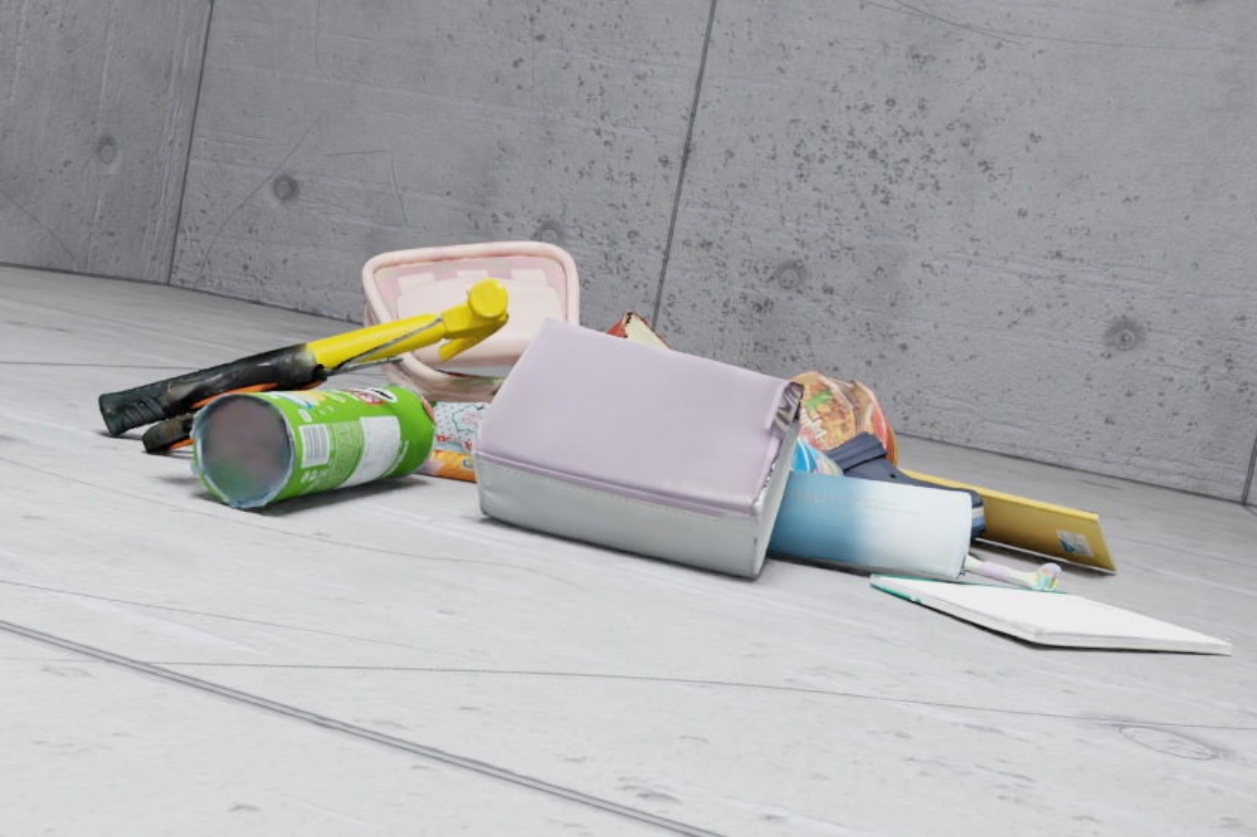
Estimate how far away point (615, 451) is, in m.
0.883
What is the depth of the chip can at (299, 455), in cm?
91.2
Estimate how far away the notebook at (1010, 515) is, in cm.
127.8
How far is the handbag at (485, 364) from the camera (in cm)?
118.8
